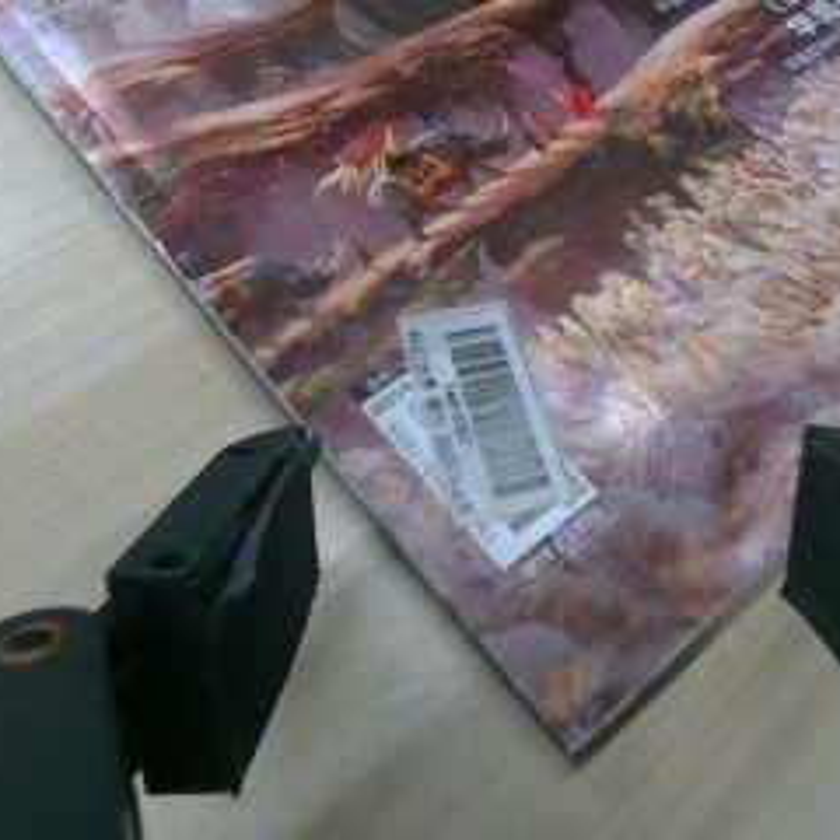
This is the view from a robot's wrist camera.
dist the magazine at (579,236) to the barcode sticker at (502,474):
5.2 centimetres
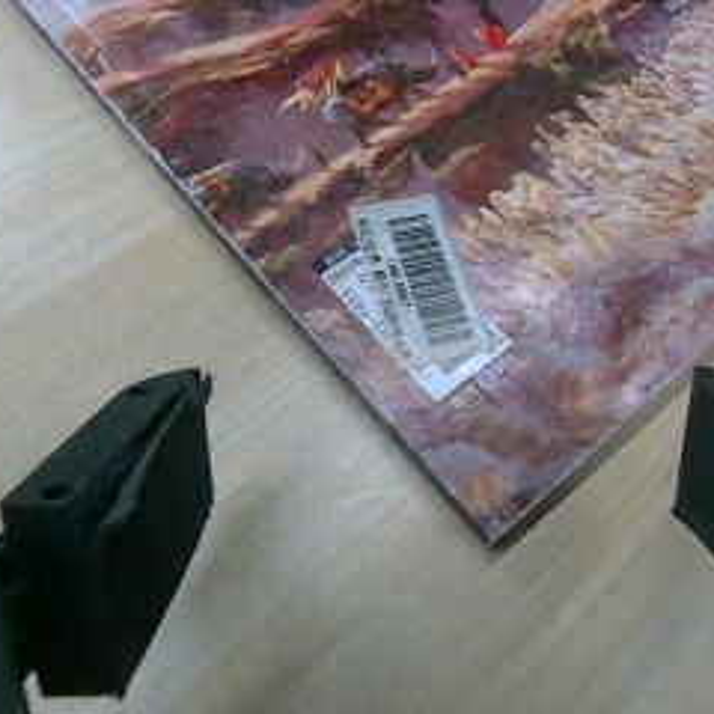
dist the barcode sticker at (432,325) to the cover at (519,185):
4.2 centimetres
